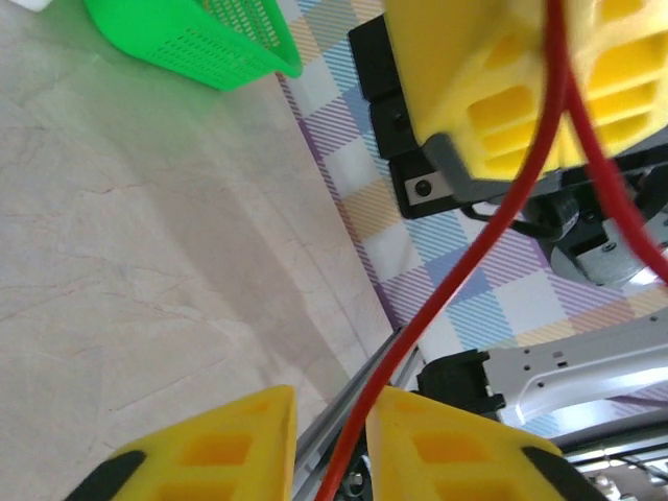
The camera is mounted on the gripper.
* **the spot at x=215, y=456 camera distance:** 2.8 inches
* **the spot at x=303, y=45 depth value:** 30.8 inches
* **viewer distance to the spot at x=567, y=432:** 24.2 inches
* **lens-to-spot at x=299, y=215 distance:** 21.9 inches
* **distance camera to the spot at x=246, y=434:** 2.7 inches
